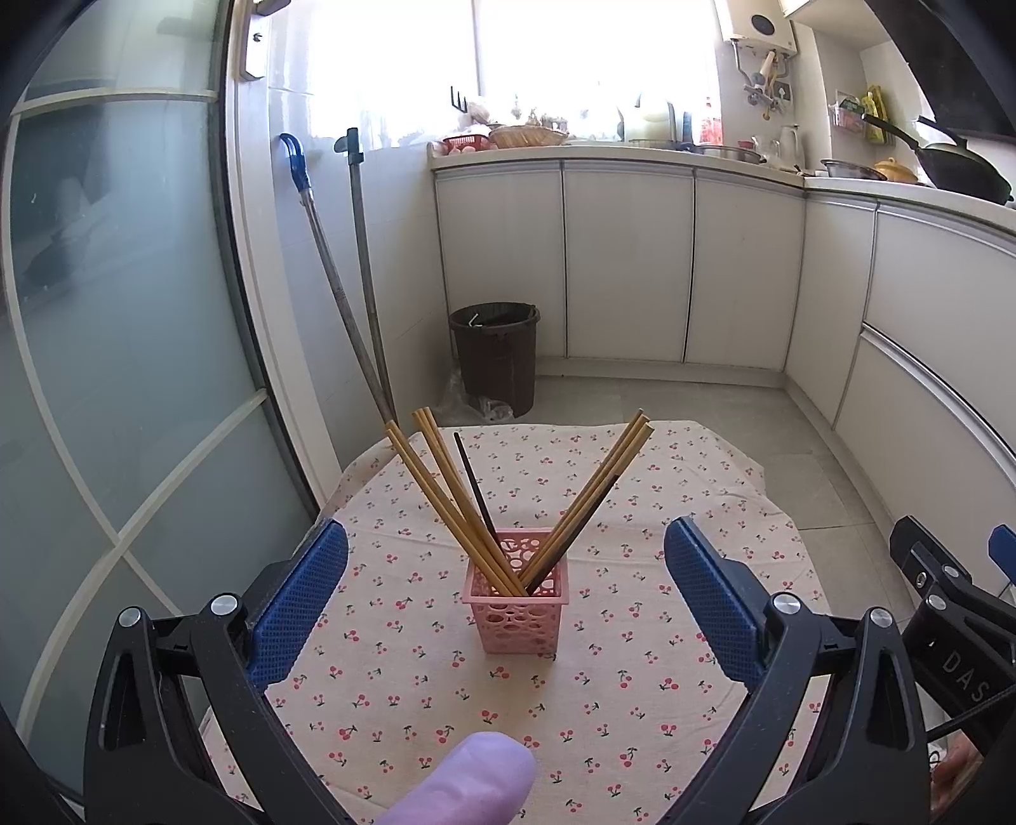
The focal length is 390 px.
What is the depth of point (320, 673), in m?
0.283
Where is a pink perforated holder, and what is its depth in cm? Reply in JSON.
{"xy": [513, 626], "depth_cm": 27.9}
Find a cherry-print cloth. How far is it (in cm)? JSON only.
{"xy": [393, 677], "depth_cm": 28.7}
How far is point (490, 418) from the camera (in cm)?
105.9
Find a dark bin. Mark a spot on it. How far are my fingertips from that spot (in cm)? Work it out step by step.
Where the fingertips would meet: at (507, 516), depth ~ 13.1 cm
Dark bin: at (495, 336), depth ~ 100.4 cm
Forward = object depth - fingertip depth = 100.4 - 13.1 = 87.3 cm
Right of the fingertips ~ -3.2 cm
Down from the fingertips ~ -23.7 cm
Distance = sqrt(forward**2 + right**2 + down**2) = sqrt(87.3**2 + (-3.2)**2 + (-23.7)**2) = 90.5 cm
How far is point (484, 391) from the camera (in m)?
1.103
